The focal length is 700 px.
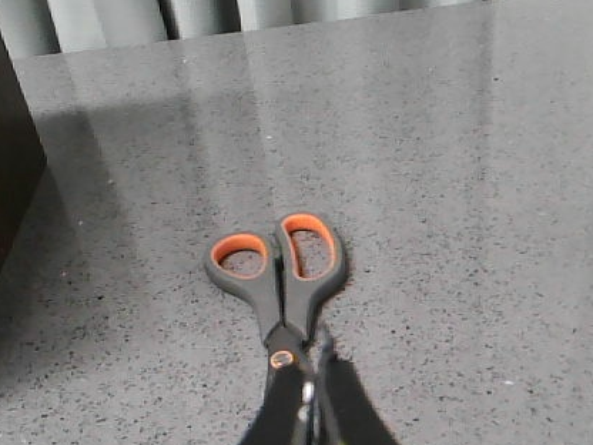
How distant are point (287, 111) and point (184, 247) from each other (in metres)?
0.186

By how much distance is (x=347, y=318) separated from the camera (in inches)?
13.90

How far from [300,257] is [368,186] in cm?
8.6

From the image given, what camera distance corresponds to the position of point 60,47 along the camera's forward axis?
741 mm

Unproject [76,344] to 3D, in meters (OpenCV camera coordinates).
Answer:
(-0.112, 0.062, 0.361)

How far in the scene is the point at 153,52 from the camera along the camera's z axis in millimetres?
710

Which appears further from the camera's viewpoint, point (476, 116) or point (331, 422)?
point (476, 116)

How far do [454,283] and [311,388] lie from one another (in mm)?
276

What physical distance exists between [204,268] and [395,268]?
10.7cm

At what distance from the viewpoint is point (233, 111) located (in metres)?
0.576

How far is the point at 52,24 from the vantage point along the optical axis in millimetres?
745

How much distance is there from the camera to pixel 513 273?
367 mm

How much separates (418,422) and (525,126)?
0.279m

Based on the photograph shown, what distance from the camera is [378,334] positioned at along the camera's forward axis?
34.1cm

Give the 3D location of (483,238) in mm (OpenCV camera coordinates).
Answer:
(107, 9, 394)

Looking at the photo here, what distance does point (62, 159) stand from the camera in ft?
1.769

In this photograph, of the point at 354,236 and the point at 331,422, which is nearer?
the point at 331,422

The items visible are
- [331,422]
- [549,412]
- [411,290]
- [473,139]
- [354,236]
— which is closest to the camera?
[331,422]

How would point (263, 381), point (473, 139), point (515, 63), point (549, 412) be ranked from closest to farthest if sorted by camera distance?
point (549, 412), point (263, 381), point (473, 139), point (515, 63)

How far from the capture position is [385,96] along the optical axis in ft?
1.856

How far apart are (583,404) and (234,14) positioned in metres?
0.568

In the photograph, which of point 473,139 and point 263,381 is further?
point 473,139

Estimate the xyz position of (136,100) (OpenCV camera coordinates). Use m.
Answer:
(-0.140, -0.107, 0.617)
